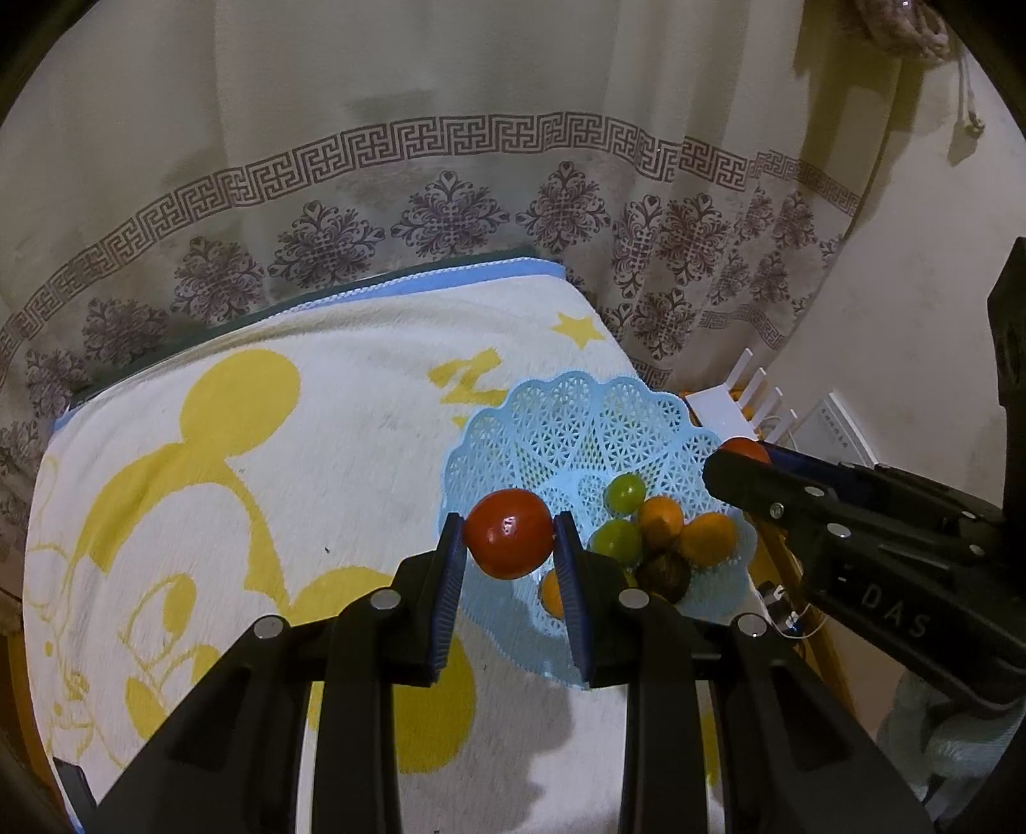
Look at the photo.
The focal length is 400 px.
Prompt: Which would the camera see as farther away: the light blue lattice basket or the small round red tomato at pixel (507,531)?
Response: the light blue lattice basket

Prompt: the small round red tomato at pixel (507,531), width
A rough figure will do.
Response: roughly 26 mm

